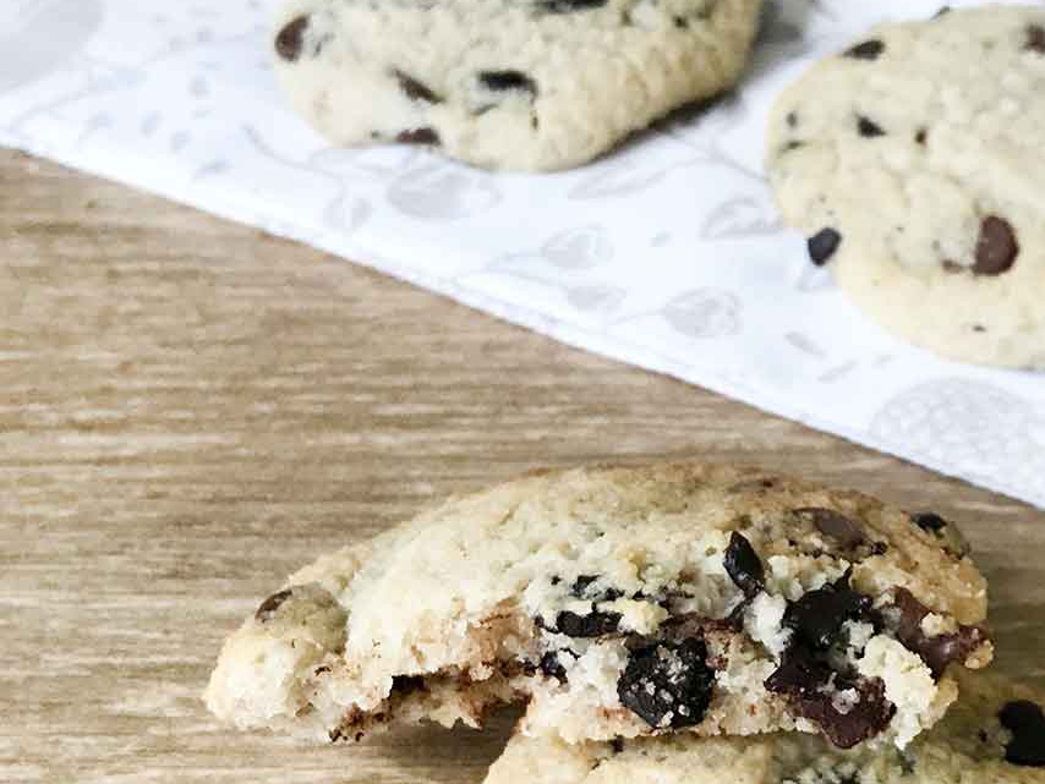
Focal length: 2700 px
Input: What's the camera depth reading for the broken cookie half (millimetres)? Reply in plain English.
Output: The z-distance from the camera to the broken cookie half is 250 millimetres.
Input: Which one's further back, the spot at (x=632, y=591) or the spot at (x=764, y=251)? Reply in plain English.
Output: Comparing the spot at (x=632, y=591) with the spot at (x=764, y=251), the object at greater depth is the spot at (x=764, y=251).
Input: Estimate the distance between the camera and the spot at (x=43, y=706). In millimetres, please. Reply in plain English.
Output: By my estimate, the spot at (x=43, y=706) is 294 millimetres from the camera.
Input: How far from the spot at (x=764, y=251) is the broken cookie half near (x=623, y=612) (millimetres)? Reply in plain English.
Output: The segment joining the broken cookie half near (x=623, y=612) and the spot at (x=764, y=251) has a length of 105 millimetres.
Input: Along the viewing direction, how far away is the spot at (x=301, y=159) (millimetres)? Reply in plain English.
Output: Measured from the camera, the spot at (x=301, y=159) is 361 millimetres away.
